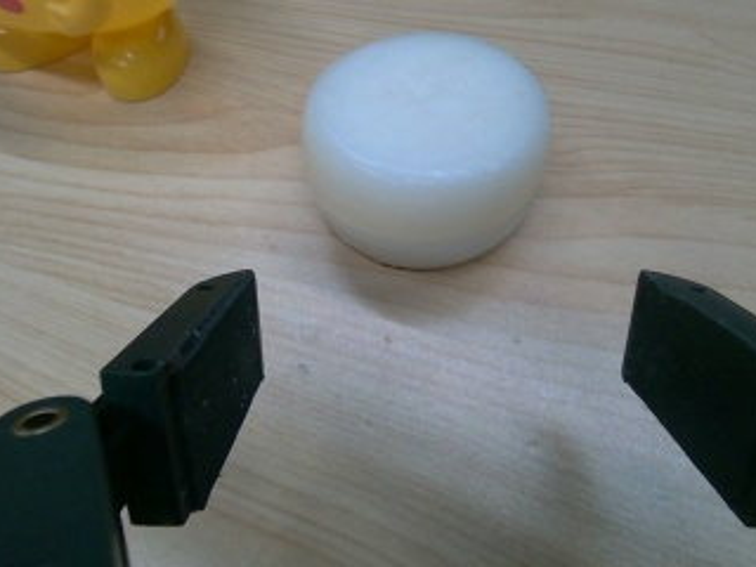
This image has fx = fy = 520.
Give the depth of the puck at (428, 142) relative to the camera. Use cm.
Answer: Roughly 12 centimeters
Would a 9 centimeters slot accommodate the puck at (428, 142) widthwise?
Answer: Yep
